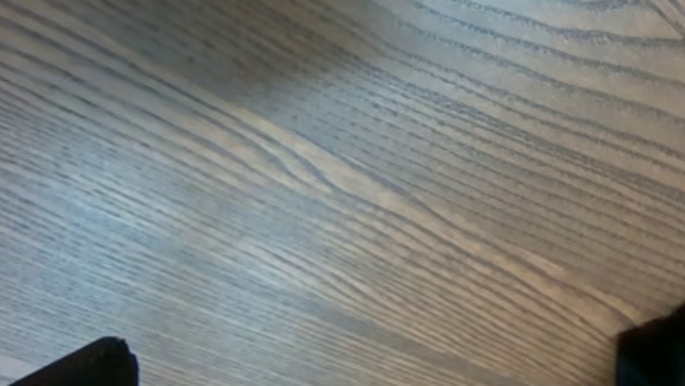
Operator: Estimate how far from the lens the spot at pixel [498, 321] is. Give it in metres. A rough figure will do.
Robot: ~0.30 m
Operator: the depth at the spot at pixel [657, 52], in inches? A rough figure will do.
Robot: ~9 in
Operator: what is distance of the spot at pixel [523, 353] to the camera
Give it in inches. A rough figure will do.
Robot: ~12 in
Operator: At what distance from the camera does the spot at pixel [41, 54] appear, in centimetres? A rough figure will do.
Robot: ~22 cm
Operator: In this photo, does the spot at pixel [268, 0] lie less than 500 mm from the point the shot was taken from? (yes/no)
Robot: yes
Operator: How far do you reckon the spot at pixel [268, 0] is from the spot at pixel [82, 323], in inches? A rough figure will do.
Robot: ~7 in
